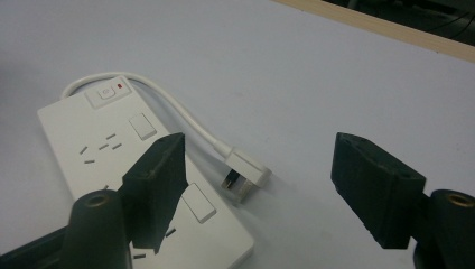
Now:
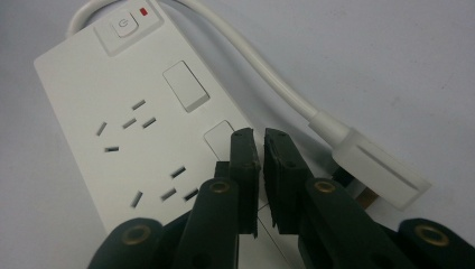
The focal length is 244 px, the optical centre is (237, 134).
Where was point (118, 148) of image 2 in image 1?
[94, 161]
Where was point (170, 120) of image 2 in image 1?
[131, 145]
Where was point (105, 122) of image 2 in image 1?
[87, 146]
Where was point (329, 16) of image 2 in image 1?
[233, 95]
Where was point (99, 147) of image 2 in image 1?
[80, 160]
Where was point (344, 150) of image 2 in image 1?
[228, 156]
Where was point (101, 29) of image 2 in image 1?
[90, 94]
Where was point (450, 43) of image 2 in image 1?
[295, 111]
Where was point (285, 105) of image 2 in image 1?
[204, 142]
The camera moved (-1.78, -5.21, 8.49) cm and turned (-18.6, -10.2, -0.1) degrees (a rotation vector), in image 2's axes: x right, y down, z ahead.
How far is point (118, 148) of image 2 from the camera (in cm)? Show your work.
Same point in image 1: (94, 161)
Lens distortion: small
Corrected for the turn = (94, 161) rotated by (18.6, 10.2, 0.1) degrees = (146, 82)
Parallax in y = 82 − 148 = -66 px
Pixels from centre = 82 − 134 = -52 px
Depth = (focal length × move down − pixels from centre × move ahead) / parallax = (244 × (-5.21) − (-52) × 8.49) / (-66) = (-1271.24 − (-441.48)) / (-66) = -829.76 / (-66) = 12.6 cm
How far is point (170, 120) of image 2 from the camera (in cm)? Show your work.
Same point in image 1: (131, 145)
Lens distortion: small
Corrected for the turn = (131, 145) rotated by (18.6, 10.2, 0.1) degrees = (177, 65)
Parallax in y = 65 − 120 = -55 px
Pixels from centre = 65 − 134 = -69 px
Depth = (focal length × move down − pixels from centre × move ahead) / parallax = (244 × (-5.21) − (-69) × 8.49) / (-55) = (-1271.24 − (-585.81)) / (-55) = -685.43 / (-55) = 12.5 cm
